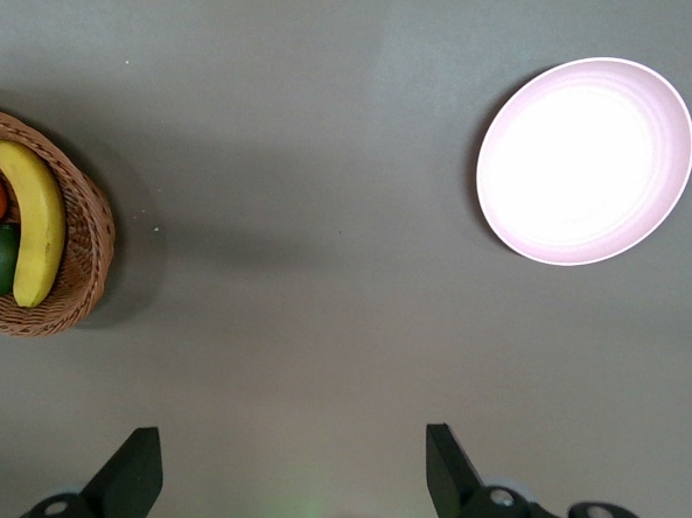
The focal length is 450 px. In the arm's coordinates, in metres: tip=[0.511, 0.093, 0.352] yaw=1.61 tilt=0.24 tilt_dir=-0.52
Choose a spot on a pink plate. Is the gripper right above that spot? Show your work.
Pink plate: at (584, 167)
Where the gripper would land: (351, 223)
Error right in the picture ~ 0.234 m
Error up in the picture ~ 0.061 m
Picture right, in the arm's axes = (cos(yaw), sin(yaw)) = (cos(1.61), sin(1.61)) = (-0.039, 0.999)
Picture up, in the arm's axes = (-sin(yaw), cos(yaw)) = (-0.999, -0.039)
Move = error right * picture right + error up * picture up = 0.234 * (-0.039, 0.999) + 0.061 * (-0.999, -0.039) = (-0.070, 0.231) m
New position = tip + move = (0.511, 0.093) + (-0.070, 0.231) = (0.441, 0.324) m
Length of the move = sqrt((-0.070)**2 + 0.231**2) = 0.241 m
Lined up (within 0.02 m)? 0.241 >= 0.02, so no
